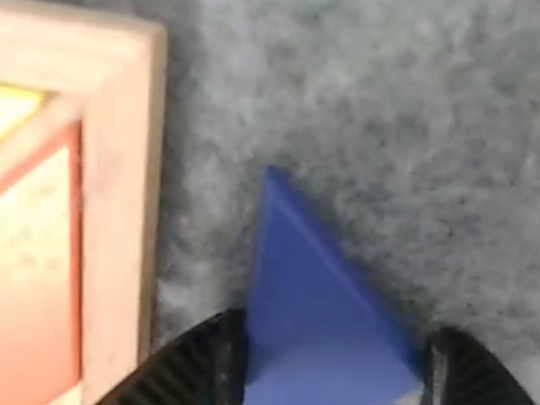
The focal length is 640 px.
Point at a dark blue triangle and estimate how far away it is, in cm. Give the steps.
Position in the image: (313, 333)
Edges: (246, 323), (412, 346)
Size in the image = √((412 - 246)² + (346 - 323)²) = 168 px
True size ≈ 3.1 cm
Depth = focal length × true size / size in the image = 640 × 3.1 / 168 = 11.8 cm
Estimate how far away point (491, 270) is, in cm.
11.3
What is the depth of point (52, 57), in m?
0.091
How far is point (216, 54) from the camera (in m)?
0.098
